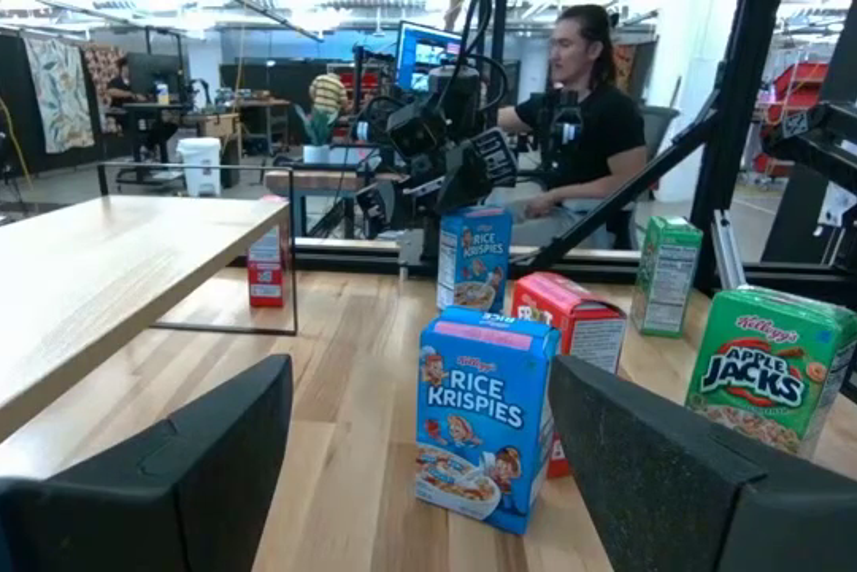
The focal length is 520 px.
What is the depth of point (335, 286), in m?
0.72
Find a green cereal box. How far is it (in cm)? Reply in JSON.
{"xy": [778, 347], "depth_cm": 33.2}
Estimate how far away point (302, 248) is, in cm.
82.8
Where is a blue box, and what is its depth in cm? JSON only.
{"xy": [484, 421], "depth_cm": 29.4}
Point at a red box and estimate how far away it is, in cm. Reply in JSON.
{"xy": [553, 301], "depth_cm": 33.5}
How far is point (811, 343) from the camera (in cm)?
31.7
